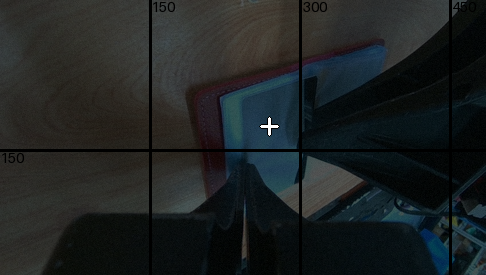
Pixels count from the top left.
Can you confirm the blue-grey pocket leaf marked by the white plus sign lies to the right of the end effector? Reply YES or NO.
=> YES
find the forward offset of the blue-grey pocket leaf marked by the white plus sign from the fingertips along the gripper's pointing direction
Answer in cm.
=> roughly 1.8 centimeters
